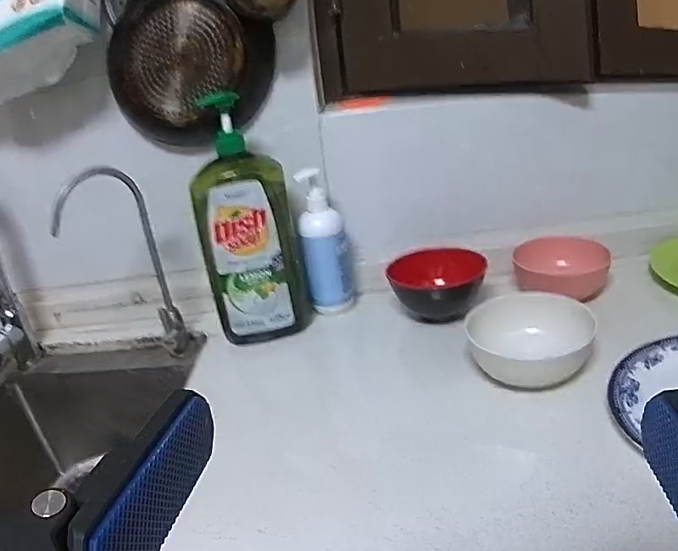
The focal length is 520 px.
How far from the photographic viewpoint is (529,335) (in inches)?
20.58

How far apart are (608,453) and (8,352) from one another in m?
0.745

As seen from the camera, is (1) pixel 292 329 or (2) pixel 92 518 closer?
(2) pixel 92 518

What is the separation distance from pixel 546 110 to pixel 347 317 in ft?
1.250

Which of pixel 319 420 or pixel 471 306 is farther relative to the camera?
pixel 471 306

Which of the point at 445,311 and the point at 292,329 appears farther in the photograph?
the point at 292,329

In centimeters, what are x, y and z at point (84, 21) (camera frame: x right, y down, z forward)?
(-32.2, -29.4, 52.3)

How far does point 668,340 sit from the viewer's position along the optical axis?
456 millimetres

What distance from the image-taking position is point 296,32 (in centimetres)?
60.3

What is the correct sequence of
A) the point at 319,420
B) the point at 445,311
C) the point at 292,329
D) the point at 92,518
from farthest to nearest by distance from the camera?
1. the point at 292,329
2. the point at 445,311
3. the point at 319,420
4. the point at 92,518

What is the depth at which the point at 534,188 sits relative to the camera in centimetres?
67.4

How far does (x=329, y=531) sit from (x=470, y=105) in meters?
0.528

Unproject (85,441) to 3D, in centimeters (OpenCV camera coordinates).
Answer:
(-39.4, 25.1, 70.1)

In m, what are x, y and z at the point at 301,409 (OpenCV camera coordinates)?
(-0.039, 0.130, 0.498)

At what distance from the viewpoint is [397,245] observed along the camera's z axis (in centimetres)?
71.2

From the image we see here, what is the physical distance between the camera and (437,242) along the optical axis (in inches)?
27.88

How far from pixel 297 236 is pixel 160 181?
8.35 inches

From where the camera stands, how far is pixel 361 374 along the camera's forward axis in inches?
21.33

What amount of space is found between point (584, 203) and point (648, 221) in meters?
0.115

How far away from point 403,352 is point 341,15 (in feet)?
1.485

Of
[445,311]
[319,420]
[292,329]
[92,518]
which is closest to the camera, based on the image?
[92,518]

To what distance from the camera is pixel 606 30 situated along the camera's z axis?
63.6cm

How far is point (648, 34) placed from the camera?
63.2 cm
